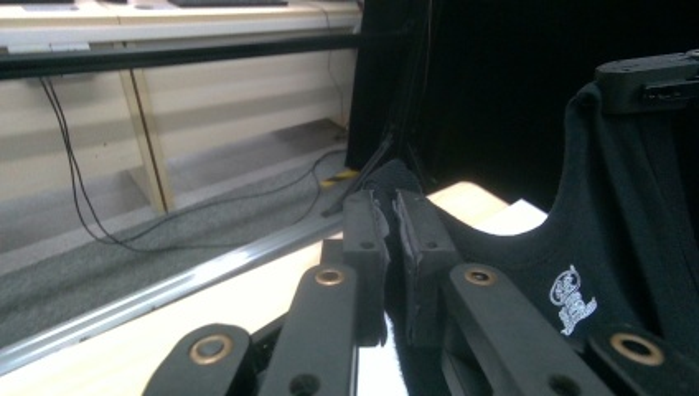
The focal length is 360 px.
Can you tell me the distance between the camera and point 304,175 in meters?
1.773

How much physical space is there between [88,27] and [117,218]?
713mm

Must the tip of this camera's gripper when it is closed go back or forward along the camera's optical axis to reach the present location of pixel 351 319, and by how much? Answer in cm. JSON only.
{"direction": "back", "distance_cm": 5.3}

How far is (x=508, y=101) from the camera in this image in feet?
4.127

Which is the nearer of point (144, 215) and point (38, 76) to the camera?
point (38, 76)

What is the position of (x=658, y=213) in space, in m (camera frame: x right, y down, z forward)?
(0.167, 0.009, 0.190)

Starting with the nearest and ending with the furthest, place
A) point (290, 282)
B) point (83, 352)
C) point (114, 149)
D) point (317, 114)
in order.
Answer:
point (83, 352) < point (290, 282) < point (114, 149) < point (317, 114)

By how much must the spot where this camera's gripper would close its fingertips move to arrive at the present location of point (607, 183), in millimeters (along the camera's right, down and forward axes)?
(128, -14, 77)

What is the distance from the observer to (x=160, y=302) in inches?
42.94

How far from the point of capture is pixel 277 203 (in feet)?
5.162

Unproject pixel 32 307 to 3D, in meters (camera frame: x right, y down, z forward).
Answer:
(-0.932, 0.326, 1.043)

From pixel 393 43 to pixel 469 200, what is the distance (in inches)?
33.06

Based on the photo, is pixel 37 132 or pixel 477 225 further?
pixel 37 132

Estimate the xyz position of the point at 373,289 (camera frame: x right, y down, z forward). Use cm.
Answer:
(0.6, 2.1, 8.1)

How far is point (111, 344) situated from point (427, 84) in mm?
1329

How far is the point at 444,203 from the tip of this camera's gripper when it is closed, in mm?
482

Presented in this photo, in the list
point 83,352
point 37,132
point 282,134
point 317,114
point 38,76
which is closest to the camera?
point 83,352

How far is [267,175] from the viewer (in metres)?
1.739

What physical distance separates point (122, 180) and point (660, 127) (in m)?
1.827

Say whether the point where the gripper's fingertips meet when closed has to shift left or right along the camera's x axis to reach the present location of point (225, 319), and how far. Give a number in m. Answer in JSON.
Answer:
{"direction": "left", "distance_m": 0.138}

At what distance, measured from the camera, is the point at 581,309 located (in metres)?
0.178

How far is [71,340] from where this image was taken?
958mm

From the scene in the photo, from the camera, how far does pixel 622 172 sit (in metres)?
0.190

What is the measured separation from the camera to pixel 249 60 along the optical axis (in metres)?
1.361

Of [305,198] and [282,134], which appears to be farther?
[282,134]

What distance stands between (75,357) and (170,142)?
112.9 centimetres

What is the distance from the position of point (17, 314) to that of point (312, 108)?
4.186 ft
